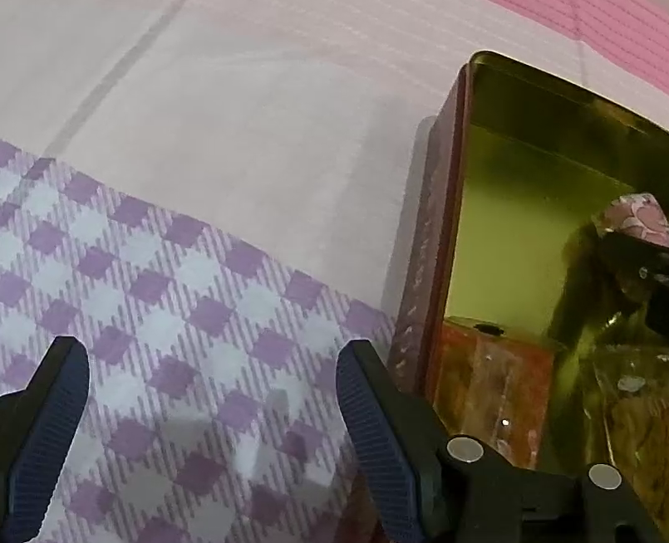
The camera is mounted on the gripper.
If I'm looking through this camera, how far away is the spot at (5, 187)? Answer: ~7.4 in
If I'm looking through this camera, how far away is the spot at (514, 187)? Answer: ~9.6 in
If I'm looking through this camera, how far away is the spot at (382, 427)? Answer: ~3.6 in
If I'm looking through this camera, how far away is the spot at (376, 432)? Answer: ~3.8 in
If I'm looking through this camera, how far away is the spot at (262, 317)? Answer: ~7.5 in
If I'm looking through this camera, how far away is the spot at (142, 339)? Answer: ~6.9 in
